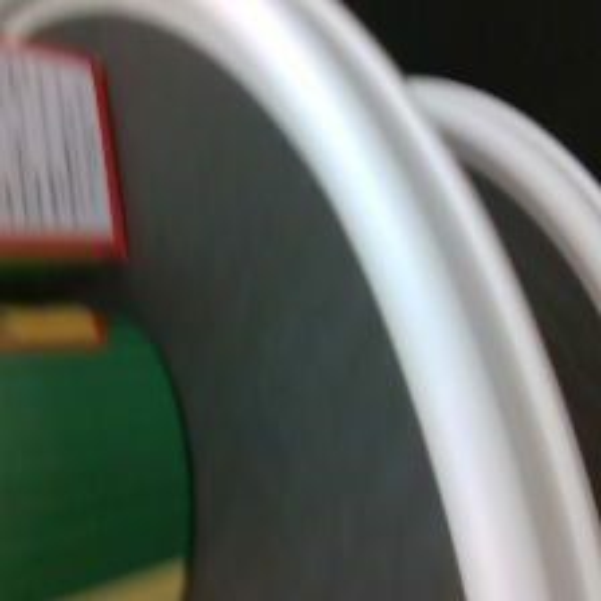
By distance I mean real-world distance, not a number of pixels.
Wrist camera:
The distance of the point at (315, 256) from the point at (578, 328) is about 146mm.
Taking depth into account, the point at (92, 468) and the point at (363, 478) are 57mm apart.
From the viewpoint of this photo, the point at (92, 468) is 138mm away.
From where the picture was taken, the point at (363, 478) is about 126mm away.
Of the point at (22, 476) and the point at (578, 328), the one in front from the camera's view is the point at (22, 476).
